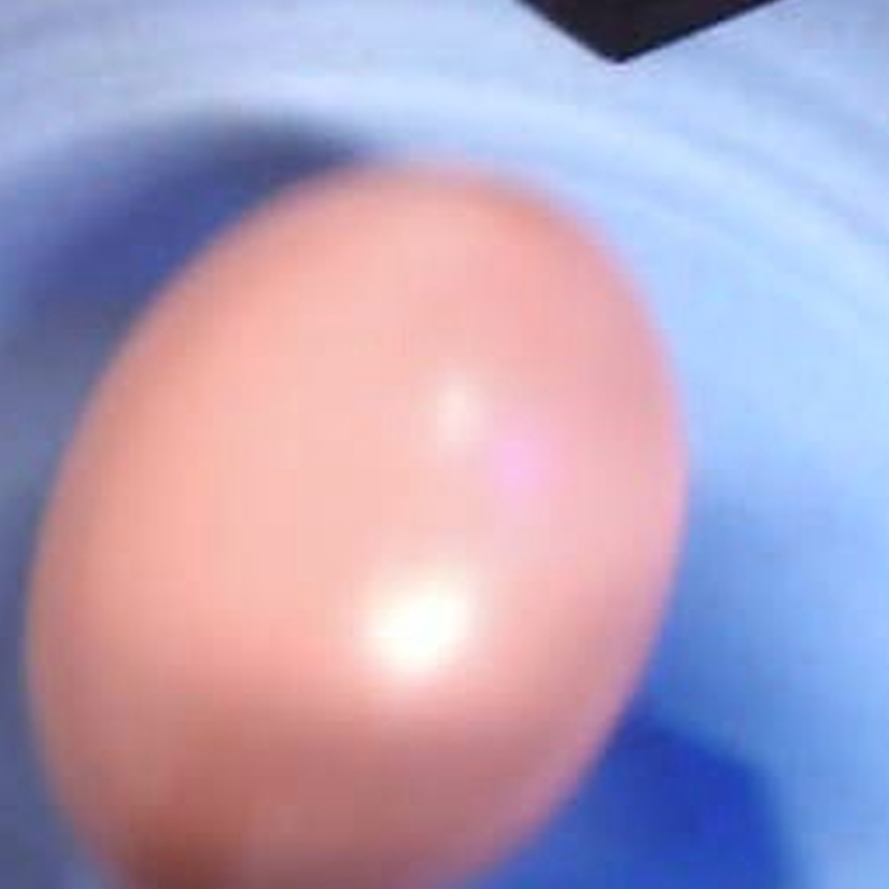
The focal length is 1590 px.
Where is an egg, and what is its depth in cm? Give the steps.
Pixel: (362, 526)
Opposite edges: (66, 458), (644, 651)
Apparent size = sqrt((644 - 66)**2 + (651 - 458)**2) = 609 px
Real size ~ 5.6 cm
Depth = focal length * real size / apparent size = 1590 * 5.6 / 609 = 14.6 cm
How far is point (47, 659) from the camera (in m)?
0.143
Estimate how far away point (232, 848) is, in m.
0.143
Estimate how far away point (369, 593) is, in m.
0.140
